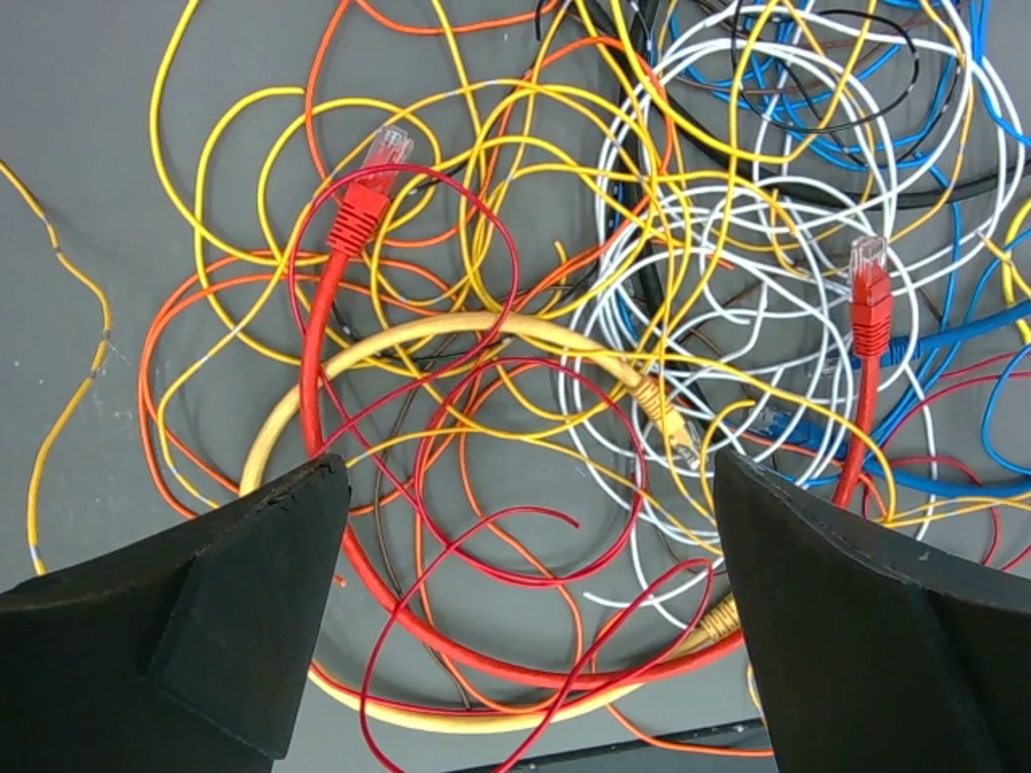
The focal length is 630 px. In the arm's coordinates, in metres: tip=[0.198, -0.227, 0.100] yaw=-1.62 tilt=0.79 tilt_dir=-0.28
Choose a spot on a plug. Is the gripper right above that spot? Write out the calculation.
Plug: at (361, 198)
Going straight down, the gripper lands at: (479, 414)
Offset right in the image ≈ -0.040 m
Offset up in the image ≈ 0.073 m
Image right, in the arm's axes = (cos(yaw), sin(yaw)) = (cos(-1.62), sin(-1.62)) = (-0.049, -0.999)
Image up, in the arm's axes = (-sin(yaw), cos(yaw)) = (0.999, -0.049)
Move = offset right × image right + offset up × image up = -0.040 × (-0.049, -0.999) + 0.073 × (0.999, -0.049) = (0.075, 0.036) m
Target = tip + move = (0.198, -0.227) + (0.075, 0.036) = (0.273, -0.191) m
Length of the move = √(0.075² + 0.036²) = 0.083 m
Lined up (within 0.02 m)? 0.083 ≥ 0.02, so no
